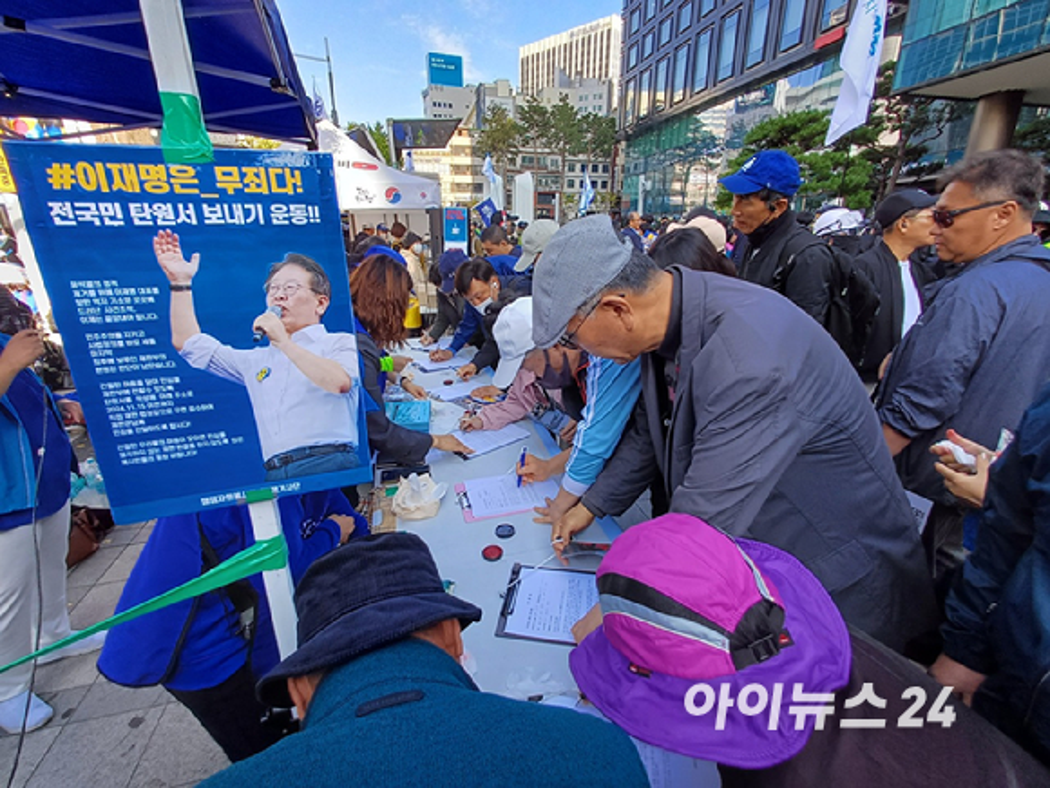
Is the gray baseball cap at <574, 274> in excess of 2000 mm from the lens?
=> Nope.
Which is farther away in this picture, the surface at <775, 513> or the clipboard at <515, 600>? Answer in a sentence.
=> Of the pair the surface at <775, 513> and the clipboard at <515, 600>, the one farther out is the clipboard at <515, 600>.
In this picture, how far from the camera is the white cap at <513, 339>, in millimetres? A rough figure will do. Answer in a sentence.
=> The camera is separated from the white cap at <513, 339> by 1783 mm.
Checking: how far is the gray baseball cap at <574, 274> from the white cap at <513, 339>, in millimetres? A rough figure will do. Answer in a sentence.
=> The real-world distance between the gray baseball cap at <574, 274> and the white cap at <513, 339> is approximately 869 mm.
how far the surface at <775, 513> from the clipboard at <515, 600>
Use millimetres. A rough figure will do. Answer in a sentence.
=> The surface at <775, 513> and the clipboard at <515, 600> sit about 513 mm from each other.
In this picture, how far from the camera is the surface at <114, 185>, in millimetres? A rough figure will do. Answer in a sentence.
=> From the viewpoint of this photo, the surface at <114, 185> is 735 mm away.
Need depth of the surface at <201, 240> from the camera. Use millimetres. A rough figure will do. Answer in a sentence.
=> In this image, the depth of the surface at <201, 240> is roughly 774 mm.
